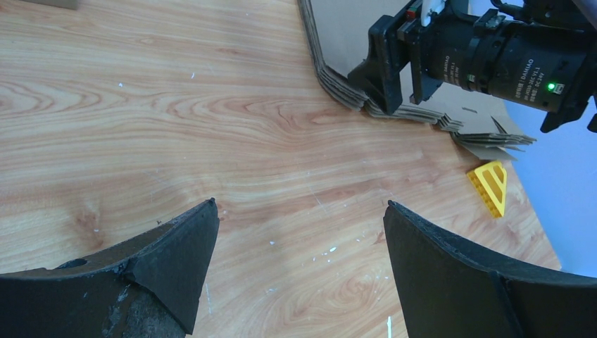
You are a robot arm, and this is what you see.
the spot at (x=72, y=21) z distance from camera = 0.242 m.
viewer distance to the spot at (x=237, y=320) = 0.235 m.
distant one of the spot at (x=372, y=132), the spot at (x=75, y=129) = The spot at (x=372, y=132).
d_depth(the spot at (x=253, y=108), the spot at (x=526, y=22)) = 0.096 m.
